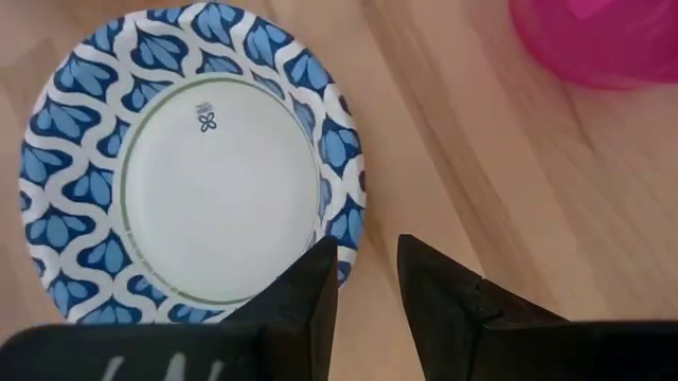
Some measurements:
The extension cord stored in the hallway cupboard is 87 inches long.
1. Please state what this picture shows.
A plate with a blue and white patterned rim lies on a wooden surface, with black gripper fingers in front of it and part of a pink object nearby.
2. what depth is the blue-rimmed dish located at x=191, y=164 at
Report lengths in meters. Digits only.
0.204
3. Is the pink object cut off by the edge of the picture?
Yes, the pink object is only partly in view.
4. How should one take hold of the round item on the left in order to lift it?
Grip it gently by the rim.
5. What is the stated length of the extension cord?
87 inches.
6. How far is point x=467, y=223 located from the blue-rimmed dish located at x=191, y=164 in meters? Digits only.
0.161
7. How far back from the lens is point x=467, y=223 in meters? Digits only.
0.177
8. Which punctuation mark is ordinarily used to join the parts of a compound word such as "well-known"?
A hyphen is ordinarily used to join the parts of such a word.
